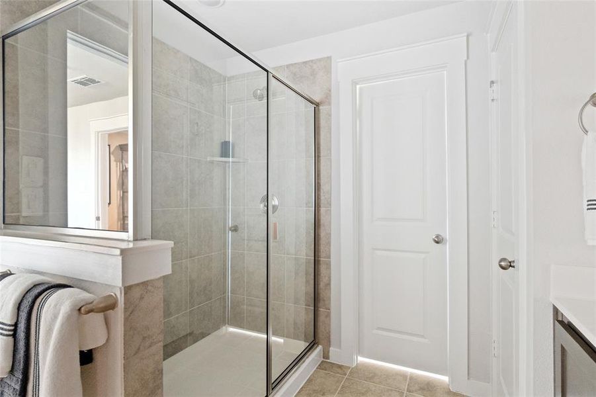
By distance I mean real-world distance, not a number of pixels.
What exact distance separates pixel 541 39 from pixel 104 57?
1521 millimetres

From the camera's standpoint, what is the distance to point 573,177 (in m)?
1.09

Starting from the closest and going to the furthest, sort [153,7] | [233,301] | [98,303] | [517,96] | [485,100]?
1. [98,303]
2. [153,7]
3. [517,96]
4. [233,301]
5. [485,100]

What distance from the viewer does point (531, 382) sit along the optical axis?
1.13 metres

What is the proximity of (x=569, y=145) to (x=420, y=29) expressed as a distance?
1323 millimetres

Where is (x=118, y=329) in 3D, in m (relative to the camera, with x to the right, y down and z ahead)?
(-0.49, 0.36, 0.85)

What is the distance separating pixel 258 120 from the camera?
164cm

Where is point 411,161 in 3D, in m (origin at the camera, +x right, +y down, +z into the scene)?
(0.76, -0.25, 2.10)

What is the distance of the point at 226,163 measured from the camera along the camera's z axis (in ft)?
4.64

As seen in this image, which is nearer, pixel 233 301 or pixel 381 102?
pixel 233 301

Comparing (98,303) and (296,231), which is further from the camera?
(296,231)

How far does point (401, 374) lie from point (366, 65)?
6.92 feet

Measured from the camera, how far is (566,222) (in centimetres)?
110

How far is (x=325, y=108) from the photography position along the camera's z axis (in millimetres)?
2307

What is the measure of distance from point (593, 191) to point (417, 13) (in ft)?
5.22

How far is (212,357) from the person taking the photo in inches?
52.8

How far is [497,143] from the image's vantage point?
1691 mm

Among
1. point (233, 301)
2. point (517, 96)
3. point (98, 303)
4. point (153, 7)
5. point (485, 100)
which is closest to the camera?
point (98, 303)

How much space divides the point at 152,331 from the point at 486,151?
75.9 inches

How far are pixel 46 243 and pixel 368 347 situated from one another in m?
2.02

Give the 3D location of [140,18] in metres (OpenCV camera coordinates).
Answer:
(-0.48, -0.55, 0.95)

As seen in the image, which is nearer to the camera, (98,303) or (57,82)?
(98,303)

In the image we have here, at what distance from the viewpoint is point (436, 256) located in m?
2.04
